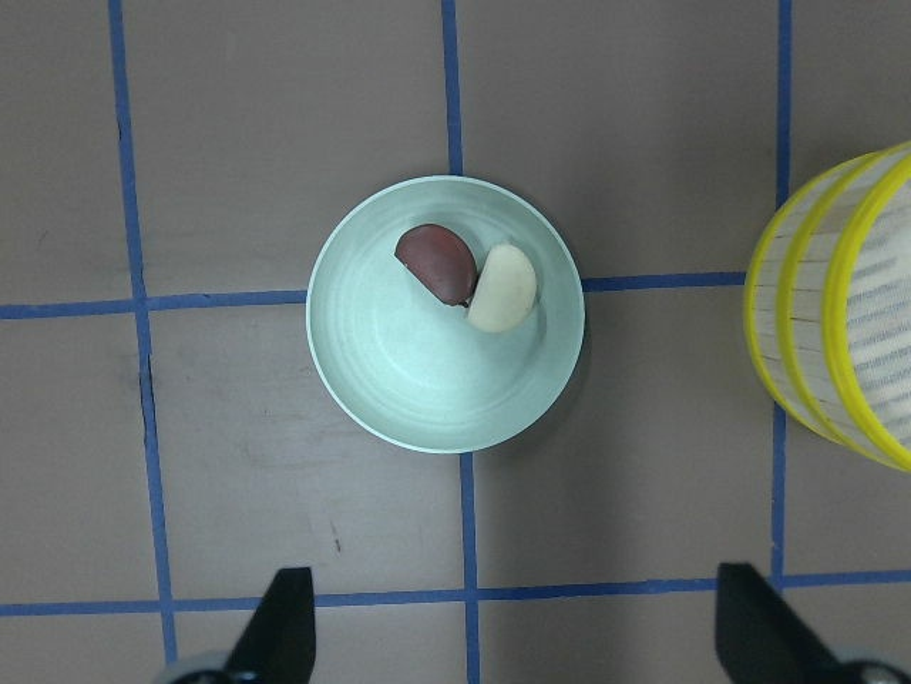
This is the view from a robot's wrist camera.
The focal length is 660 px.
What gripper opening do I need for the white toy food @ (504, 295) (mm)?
41 millimetres
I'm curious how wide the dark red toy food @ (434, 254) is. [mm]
39 millimetres
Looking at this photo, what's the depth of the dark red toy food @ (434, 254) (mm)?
450 millimetres
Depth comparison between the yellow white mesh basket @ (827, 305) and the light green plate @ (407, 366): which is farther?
the light green plate
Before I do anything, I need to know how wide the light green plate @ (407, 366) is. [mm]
199 millimetres
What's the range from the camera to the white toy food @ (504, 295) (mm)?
456 millimetres
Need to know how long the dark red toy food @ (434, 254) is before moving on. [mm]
61 millimetres
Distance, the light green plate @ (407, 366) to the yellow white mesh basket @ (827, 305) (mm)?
282 millimetres
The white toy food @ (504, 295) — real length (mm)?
60 millimetres
